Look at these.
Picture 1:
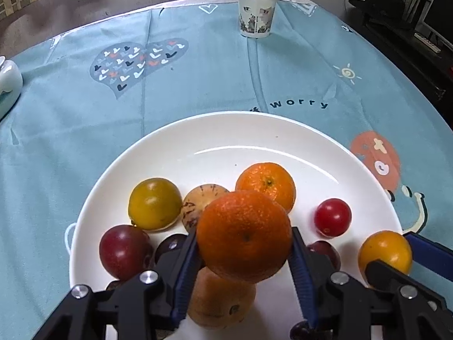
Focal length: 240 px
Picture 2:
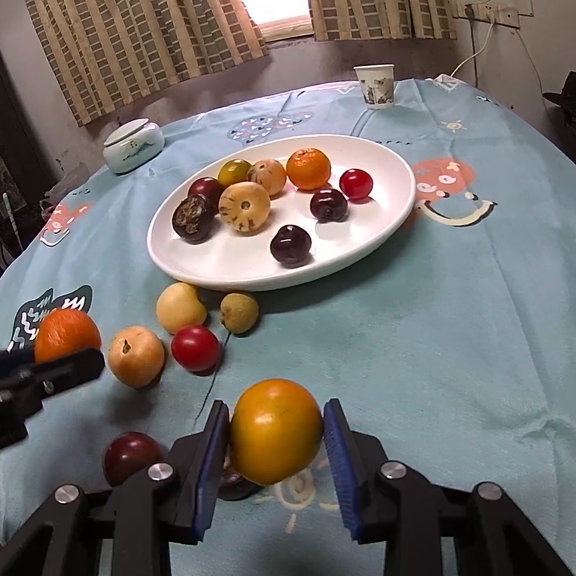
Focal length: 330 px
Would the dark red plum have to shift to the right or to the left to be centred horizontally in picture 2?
right

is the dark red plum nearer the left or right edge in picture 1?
left

